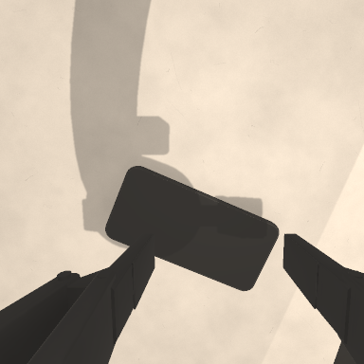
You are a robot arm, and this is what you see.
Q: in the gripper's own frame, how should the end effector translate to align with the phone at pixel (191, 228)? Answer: 2.0 cm left and 0.1 cm up.
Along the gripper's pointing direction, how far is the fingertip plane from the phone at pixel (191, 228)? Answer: About 4.0 cm.
